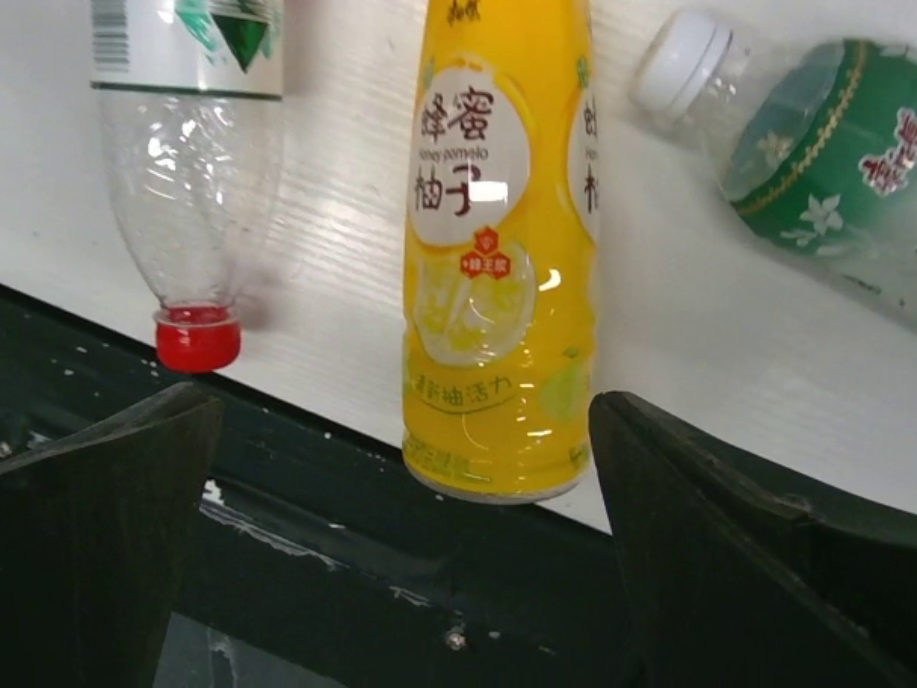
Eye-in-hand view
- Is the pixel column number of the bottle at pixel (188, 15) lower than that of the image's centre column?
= yes
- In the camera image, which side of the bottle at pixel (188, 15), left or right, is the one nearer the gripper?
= right
